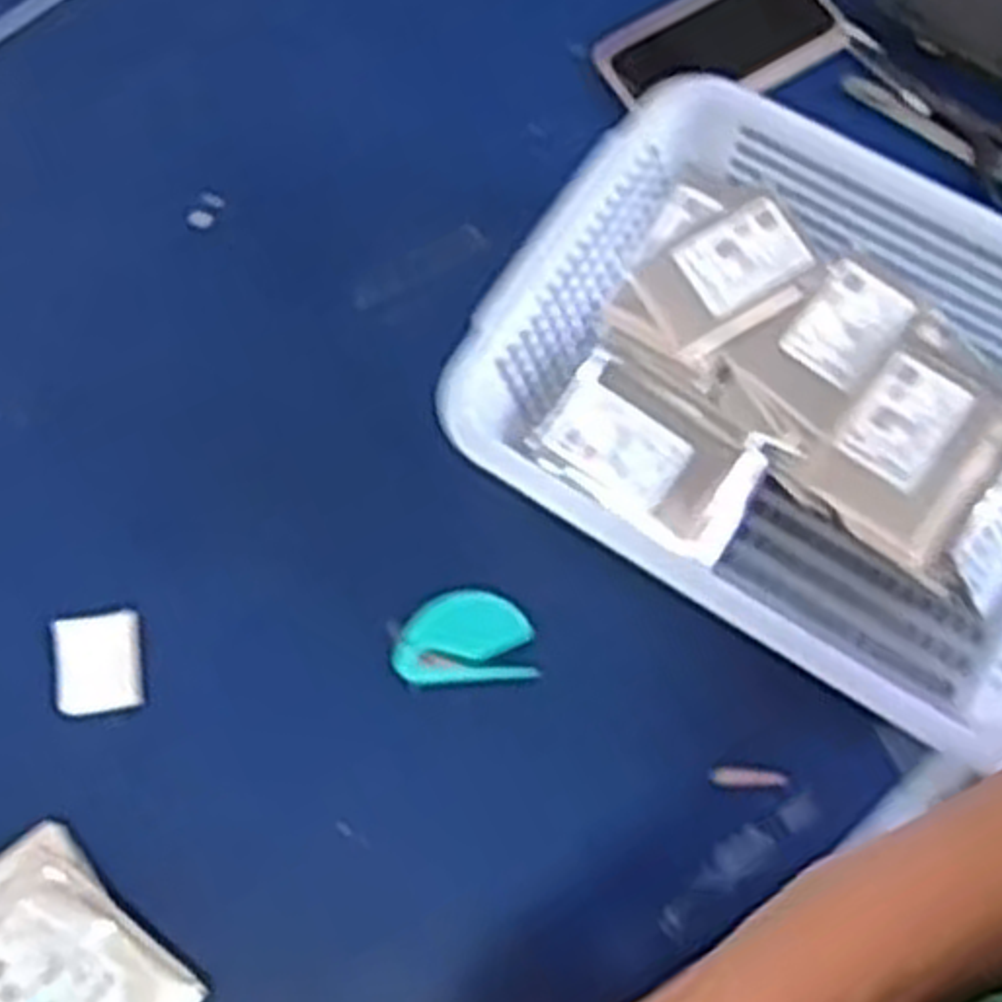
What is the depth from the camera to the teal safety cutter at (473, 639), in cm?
79.7
